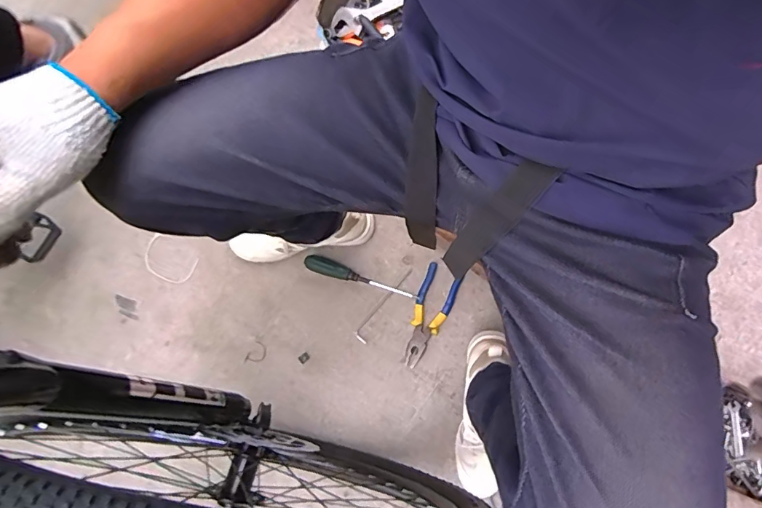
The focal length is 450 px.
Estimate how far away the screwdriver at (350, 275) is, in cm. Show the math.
Edges: (304, 259), (415, 296)
True size across the view: about 22.7 cm
Size in the image = sqrt((415 - 304)^2 + (296 - 259)^2) = 117 px
Depth = focal length * true size / size in the image = 450 * 22.7 / 117 = 87.3 cm
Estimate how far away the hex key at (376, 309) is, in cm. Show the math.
Edges: (411, 271), (354, 333)
True size across the view: about 16.3 cm
Size in the image = sqrt((411 - 354)^2 + (333 - 271)^2) = 84 px
Depth = focal length * true size / size in the image = 450 * 16.3 / 84 = 87.3 cm
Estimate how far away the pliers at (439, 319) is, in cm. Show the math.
Edges: (463, 276), (407, 367)
True size across the view: about 20.0 cm
Size in the image = sqrt((463 - 407)^2 + (367 - 276)^2) = 107 px
Depth = focal length * true size / size in the image = 450 * 20.0 / 107 = 84.1 cm
